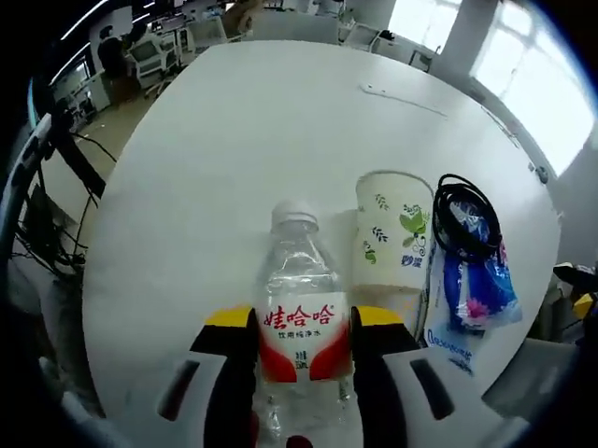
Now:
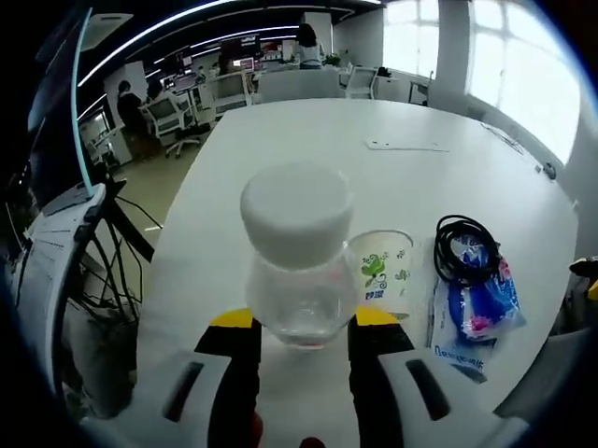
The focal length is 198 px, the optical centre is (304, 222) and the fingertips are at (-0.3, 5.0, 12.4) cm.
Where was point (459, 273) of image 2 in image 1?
[457, 242]
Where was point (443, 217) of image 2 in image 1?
[445, 175]
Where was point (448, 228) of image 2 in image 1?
[448, 188]
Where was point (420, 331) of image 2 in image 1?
[413, 308]
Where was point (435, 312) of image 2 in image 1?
[431, 286]
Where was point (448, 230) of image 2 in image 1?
[449, 190]
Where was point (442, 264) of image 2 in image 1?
[440, 227]
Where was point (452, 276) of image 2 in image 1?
[450, 245]
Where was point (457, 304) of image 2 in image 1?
[453, 281]
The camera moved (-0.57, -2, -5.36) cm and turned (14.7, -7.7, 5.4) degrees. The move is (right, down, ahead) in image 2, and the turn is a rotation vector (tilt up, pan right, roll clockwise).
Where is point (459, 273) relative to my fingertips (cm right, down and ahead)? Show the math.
In image 1: (457, 242)
Lens distortion: too large to triangulate
Estimated depth: about 18.4 cm
Right of the camera: about 19.2 cm
Down from the camera: about 6.3 cm
From the fingertips = (right, down, depth) - fingertips = (19.2, 6.3, 18.4) - (-0.3, 5.0, 12.4) = (19.5, 1.3, 6.0) cm
Is that point where the fingertips would close? no
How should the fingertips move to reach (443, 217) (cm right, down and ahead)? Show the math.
In image 1: (445, 175)
Lens distortion: large, but it mostly cancels out here
Without the rotation = (445, 175) rotated by (-14.7, 7.7, -5.4) degrees = (480, 209)
Shift in x = 480 - 443 = 37 px
Pixels from centre = 480 - 304 = 176 px
Depth = (focal length * move right - pixels from centre * move ahead) / shift = (198 * (-0.57) - 176 * (-5.36)) / 37 = (-112.86 - (-943.36)) / 37 = 830.5 / 37 = 22.4 cm
Right of the camera: about 19.1 cm
Down from the camera: about -0.7 cm
From the fingertips = (right, down, depth) - fingertips = (19.1, -0.7, 22.4) - (-0.3, 5.0, 12.4) = (19.4, -5.7, 10.0) cm
Is that point where the fingertips would close? no
